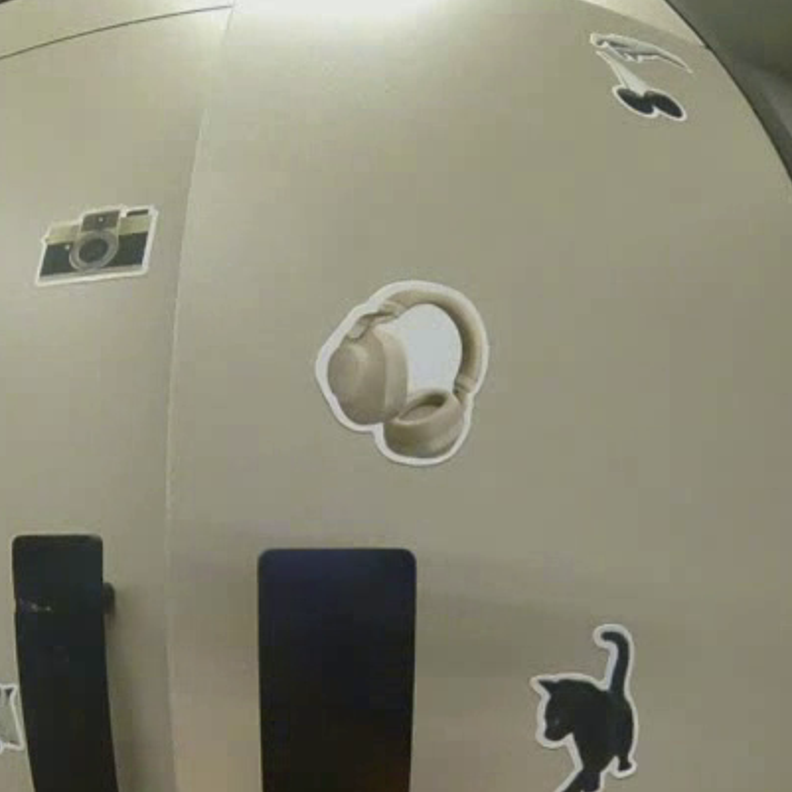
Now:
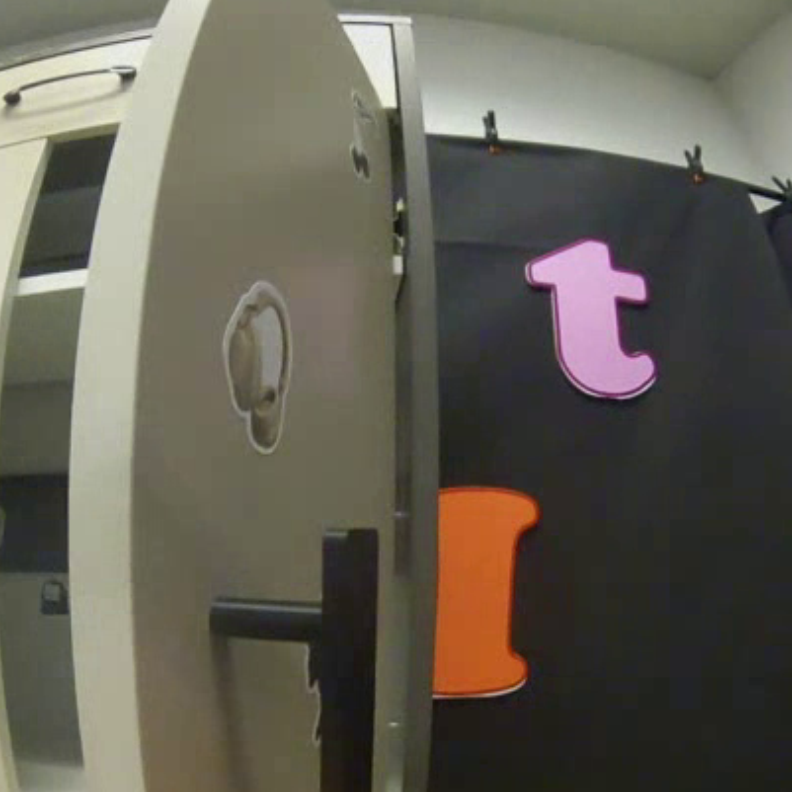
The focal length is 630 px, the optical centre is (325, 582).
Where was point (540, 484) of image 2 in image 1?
hidden
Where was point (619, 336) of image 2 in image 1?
out of view
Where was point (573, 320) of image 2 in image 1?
hidden
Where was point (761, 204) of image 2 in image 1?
out of view
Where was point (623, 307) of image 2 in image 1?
out of view
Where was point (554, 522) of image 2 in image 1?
hidden
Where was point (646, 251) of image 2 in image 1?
out of view
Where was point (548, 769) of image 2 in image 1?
out of view
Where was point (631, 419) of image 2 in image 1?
out of view
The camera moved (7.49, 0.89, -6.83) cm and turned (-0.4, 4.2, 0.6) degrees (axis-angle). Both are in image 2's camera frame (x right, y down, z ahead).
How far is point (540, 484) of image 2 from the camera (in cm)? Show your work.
Match in image 1: hidden, so can't triangulate
Estimated depth: about 41.2 cm
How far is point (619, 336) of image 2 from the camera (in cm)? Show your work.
Match in image 1: out of view, so can't triangulate
Estimated depth: about 40.0 cm
